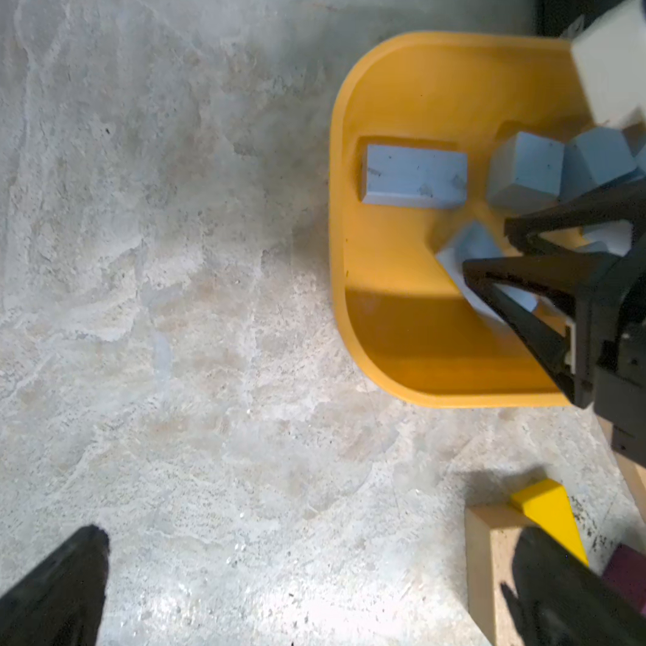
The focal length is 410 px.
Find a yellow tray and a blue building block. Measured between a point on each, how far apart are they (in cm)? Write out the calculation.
Yellow tray: pixel (440, 89), depth ≈ 22.4 cm
Blue building block: pixel (530, 157), depth ≈ 23.2 cm
Gap across the image ≈ 6.2 cm
Depth gap = 23.2 - 22.4 = 0.8 cm
Straight-line distance = sqrt(gap across the image^2 + depth gap^2) = sqrt(6.2^2 + 0.8^2) = 6.3 cm
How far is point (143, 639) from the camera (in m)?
0.22
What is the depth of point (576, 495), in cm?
25.6
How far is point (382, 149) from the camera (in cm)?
23.7
